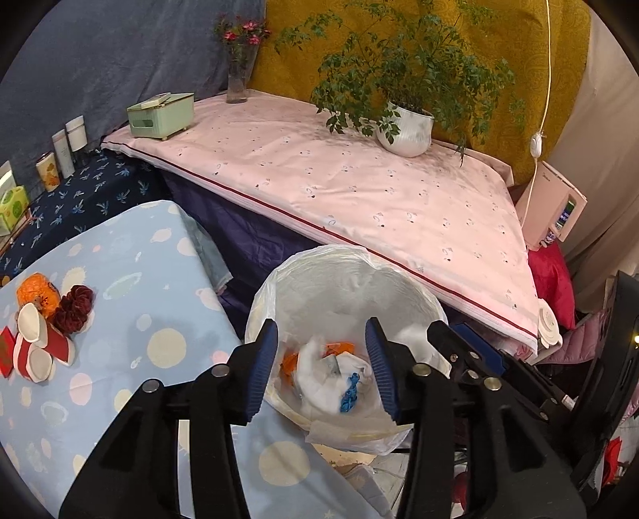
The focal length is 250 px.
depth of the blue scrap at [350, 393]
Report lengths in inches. 15.9 in
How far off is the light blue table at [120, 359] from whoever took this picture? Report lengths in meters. 0.202 m
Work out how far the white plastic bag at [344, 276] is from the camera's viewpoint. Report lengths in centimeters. 37.0 cm
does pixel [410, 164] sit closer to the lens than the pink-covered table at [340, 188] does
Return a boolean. False
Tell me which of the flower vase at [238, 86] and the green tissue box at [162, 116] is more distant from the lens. The flower vase
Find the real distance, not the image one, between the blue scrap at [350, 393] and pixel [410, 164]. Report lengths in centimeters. 56.2 cm
